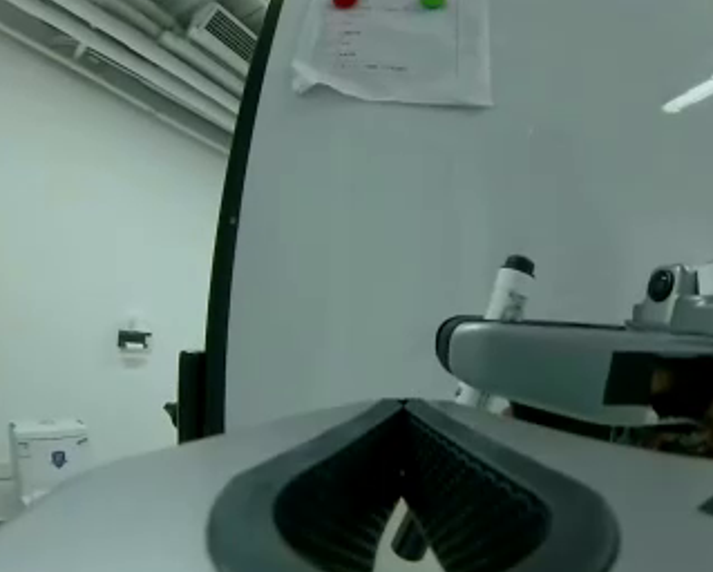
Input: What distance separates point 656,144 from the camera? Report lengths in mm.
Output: roughly 238 millimeters
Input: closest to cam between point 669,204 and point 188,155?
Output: point 669,204
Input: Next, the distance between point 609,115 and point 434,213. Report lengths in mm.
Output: roughly 213 millimeters
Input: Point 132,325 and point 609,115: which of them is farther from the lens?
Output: point 132,325
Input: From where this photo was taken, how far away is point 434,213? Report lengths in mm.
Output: roughly 270 millimeters
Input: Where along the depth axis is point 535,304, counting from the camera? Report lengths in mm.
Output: roughly 247 millimeters
